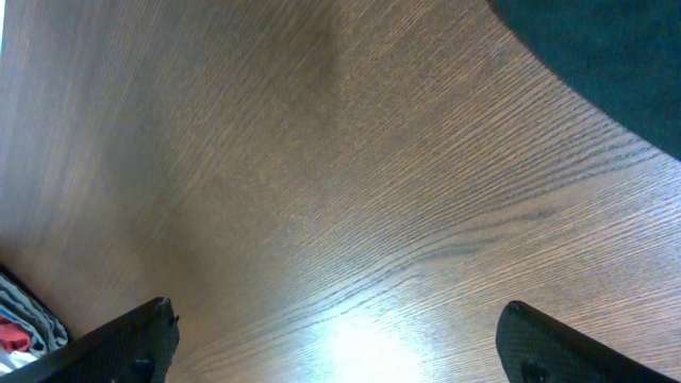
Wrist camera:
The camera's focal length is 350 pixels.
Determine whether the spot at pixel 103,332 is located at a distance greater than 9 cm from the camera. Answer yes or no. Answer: no
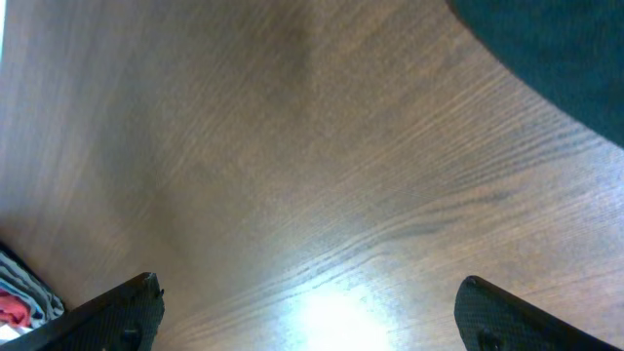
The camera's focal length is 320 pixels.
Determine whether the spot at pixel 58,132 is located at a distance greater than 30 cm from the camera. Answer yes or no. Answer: yes
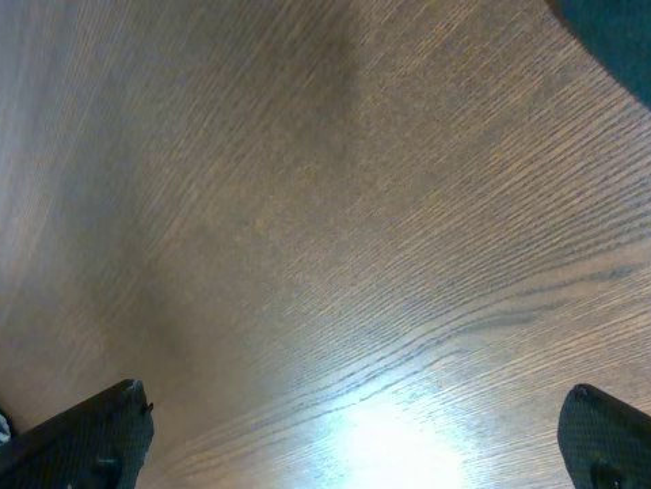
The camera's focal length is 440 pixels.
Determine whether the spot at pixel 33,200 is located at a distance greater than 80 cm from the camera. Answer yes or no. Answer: no
